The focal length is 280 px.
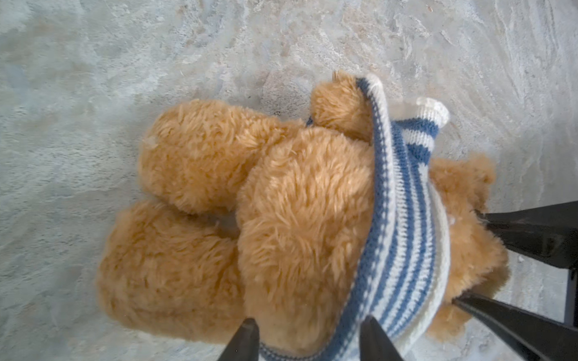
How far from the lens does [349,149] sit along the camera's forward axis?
0.136m

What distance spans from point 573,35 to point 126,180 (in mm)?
661

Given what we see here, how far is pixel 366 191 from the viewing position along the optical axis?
128 mm

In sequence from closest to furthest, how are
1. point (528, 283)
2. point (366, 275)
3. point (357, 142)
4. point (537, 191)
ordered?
point (366, 275), point (357, 142), point (528, 283), point (537, 191)

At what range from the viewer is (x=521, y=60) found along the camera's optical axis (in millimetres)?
374

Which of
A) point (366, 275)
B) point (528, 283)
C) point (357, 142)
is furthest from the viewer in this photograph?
point (528, 283)

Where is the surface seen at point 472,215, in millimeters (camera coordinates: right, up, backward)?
(120, -22, -176)

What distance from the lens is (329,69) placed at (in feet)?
0.945

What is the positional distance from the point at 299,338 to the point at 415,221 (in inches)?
2.78

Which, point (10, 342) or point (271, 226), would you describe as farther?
point (10, 342)

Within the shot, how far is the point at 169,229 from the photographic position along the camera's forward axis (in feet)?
0.552

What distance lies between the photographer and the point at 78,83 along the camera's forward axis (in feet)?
0.746

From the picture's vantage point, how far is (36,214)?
201 millimetres

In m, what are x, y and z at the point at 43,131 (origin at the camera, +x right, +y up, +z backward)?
(-0.175, 0.034, -0.214)

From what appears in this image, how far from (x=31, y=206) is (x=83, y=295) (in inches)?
2.62

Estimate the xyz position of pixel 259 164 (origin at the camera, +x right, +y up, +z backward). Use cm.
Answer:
(-1.5, 0.8, -14.9)

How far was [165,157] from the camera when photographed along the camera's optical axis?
16.8 centimetres

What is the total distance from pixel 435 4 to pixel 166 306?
1.418 ft

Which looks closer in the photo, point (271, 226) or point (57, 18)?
point (271, 226)

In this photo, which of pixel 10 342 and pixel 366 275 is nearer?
pixel 366 275

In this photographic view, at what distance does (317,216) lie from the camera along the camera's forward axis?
128 mm

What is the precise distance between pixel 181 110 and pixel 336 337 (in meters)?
0.142

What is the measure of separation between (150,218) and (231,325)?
7.4 centimetres
